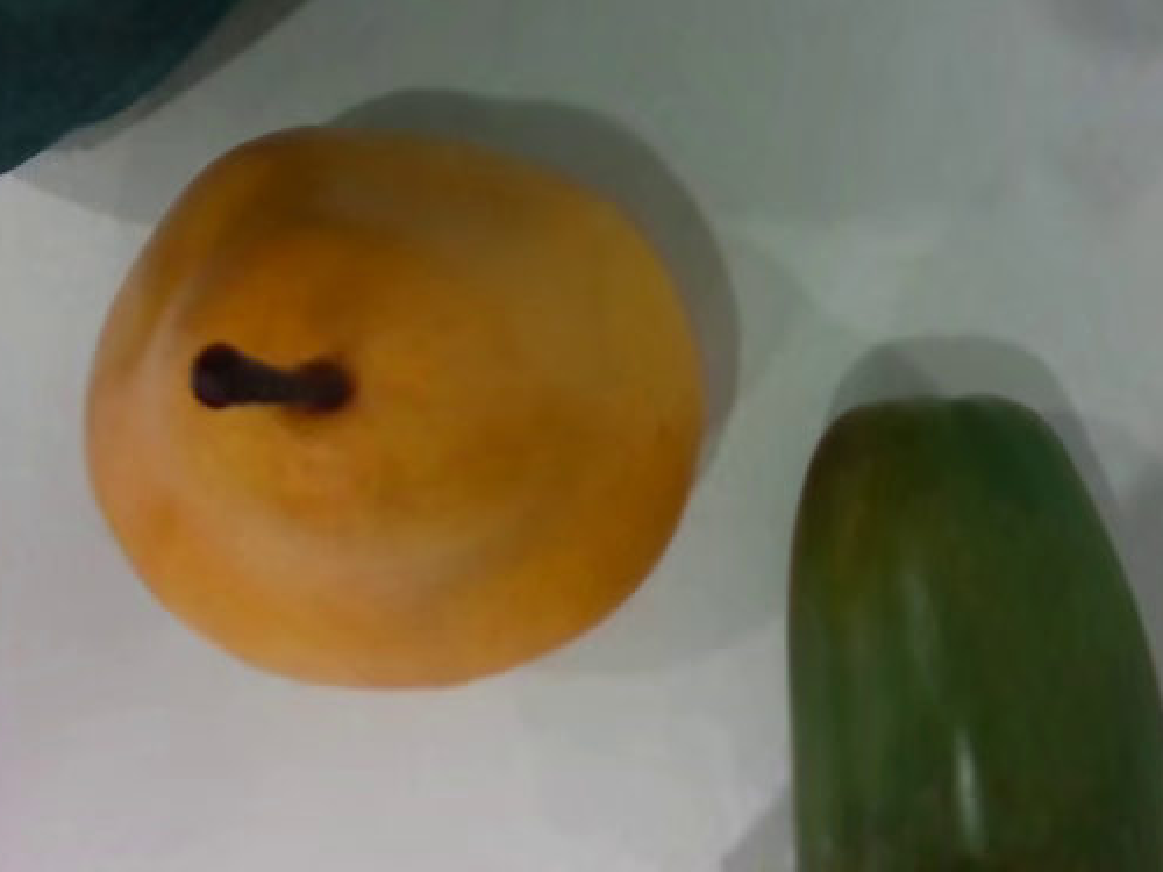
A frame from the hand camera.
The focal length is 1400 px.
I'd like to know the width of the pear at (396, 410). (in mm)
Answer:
78 mm
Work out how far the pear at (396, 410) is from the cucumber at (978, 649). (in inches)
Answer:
2.9 in
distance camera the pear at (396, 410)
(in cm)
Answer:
14.5 cm
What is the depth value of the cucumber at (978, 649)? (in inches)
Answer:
6.5 in
